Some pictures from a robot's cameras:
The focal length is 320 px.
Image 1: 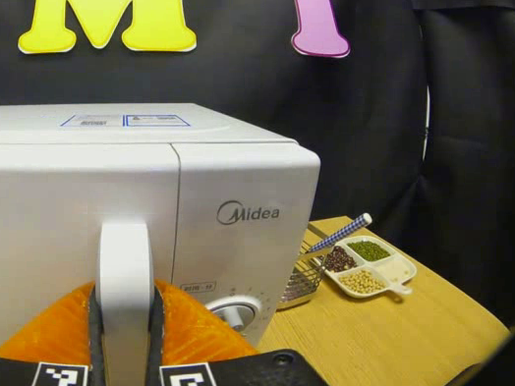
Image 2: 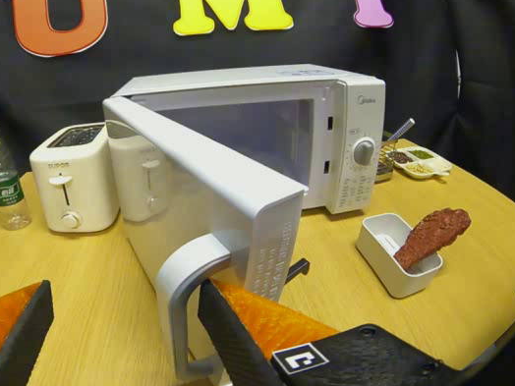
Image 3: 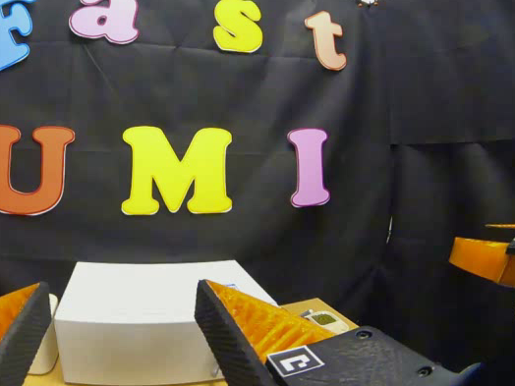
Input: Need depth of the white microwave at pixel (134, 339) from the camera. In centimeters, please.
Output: 44.1
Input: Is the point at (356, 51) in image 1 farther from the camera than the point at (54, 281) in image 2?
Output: yes
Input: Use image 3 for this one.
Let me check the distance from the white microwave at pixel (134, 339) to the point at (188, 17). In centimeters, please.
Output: 101.3
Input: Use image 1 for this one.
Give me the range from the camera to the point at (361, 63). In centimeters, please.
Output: 66.8
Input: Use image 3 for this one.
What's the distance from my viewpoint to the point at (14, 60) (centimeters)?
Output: 61.2
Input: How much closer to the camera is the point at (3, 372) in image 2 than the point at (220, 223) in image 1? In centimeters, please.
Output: 7.9
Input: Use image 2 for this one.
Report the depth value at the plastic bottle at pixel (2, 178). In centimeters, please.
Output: 37.7
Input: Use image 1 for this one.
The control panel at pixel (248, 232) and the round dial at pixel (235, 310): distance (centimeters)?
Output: 5.5
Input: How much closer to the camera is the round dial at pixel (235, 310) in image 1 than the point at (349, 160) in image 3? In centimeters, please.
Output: 94.6
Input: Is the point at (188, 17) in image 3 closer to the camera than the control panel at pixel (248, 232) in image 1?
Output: no
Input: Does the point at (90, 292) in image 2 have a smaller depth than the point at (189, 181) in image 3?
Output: yes
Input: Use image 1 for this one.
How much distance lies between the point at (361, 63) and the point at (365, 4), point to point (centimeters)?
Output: 18.1
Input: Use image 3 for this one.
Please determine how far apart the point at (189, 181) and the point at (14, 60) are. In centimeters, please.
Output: 67.8
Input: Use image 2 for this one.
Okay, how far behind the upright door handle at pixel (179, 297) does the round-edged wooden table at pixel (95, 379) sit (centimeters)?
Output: 8.8
